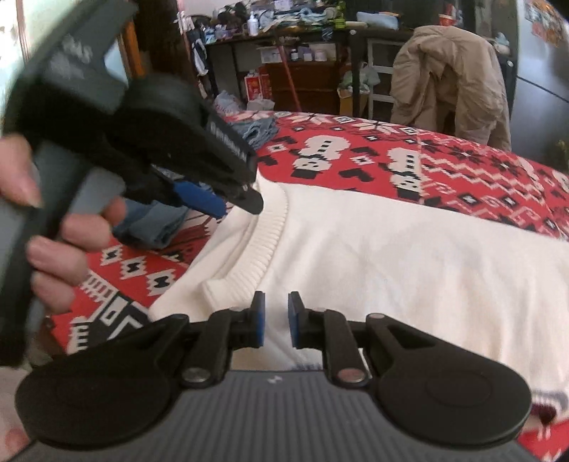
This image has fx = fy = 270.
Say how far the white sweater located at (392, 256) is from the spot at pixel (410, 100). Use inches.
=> 39.9in.
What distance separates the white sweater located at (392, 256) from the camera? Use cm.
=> 19.8cm.
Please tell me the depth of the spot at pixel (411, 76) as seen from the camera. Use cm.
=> 84.2cm.
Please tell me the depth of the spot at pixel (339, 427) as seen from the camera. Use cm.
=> 3.9cm.
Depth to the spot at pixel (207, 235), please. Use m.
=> 0.254m.
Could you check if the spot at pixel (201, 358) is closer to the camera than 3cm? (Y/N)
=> N.
